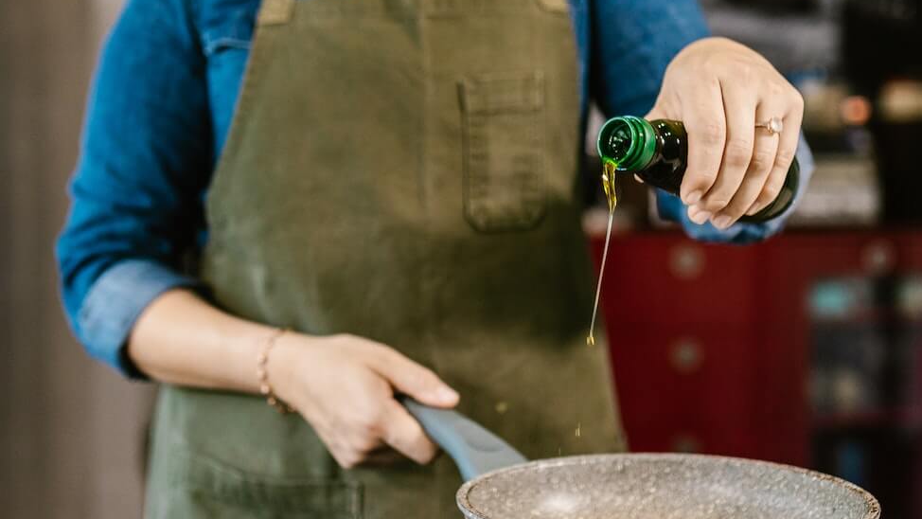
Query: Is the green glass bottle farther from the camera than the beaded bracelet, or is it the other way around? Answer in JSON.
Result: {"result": "beaded bracelet"}
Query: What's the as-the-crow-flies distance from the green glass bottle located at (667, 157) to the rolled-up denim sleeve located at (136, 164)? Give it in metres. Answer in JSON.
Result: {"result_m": 0.51}
